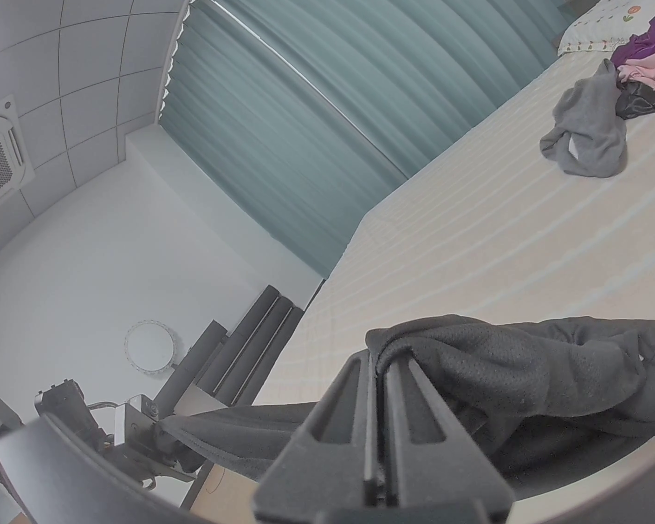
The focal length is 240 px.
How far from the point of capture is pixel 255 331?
236.8cm

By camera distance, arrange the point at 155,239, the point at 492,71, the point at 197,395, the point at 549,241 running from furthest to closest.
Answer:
the point at 155,239 > the point at 197,395 > the point at 492,71 > the point at 549,241

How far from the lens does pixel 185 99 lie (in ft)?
6.711

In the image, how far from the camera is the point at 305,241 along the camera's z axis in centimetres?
264.8

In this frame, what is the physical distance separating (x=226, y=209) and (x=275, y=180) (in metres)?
0.766

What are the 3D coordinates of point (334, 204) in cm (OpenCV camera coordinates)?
(5.9, -50.6, 210.9)

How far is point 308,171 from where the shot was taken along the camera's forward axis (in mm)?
1988

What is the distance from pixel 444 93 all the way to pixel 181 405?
322.9 centimetres

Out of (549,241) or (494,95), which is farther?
(494,95)

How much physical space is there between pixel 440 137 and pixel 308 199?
4.259 feet

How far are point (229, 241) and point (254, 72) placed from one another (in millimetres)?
1637

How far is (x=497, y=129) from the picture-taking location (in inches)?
27.25

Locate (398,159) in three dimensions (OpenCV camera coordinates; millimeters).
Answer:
(502, -736, 1573)

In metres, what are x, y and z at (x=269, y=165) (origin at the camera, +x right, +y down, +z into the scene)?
(-0.557, -0.872, 2.129)

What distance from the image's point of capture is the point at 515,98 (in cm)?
73.4

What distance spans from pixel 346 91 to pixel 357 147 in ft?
1.361

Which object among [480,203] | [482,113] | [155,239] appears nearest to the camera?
[480,203]

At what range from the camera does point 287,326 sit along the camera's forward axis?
2.544 meters

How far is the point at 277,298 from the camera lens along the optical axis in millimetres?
2620

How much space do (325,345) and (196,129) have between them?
8.713ft

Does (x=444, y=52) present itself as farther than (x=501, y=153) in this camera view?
Yes

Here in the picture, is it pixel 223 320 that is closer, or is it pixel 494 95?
pixel 494 95

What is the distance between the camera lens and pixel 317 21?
1.133 metres
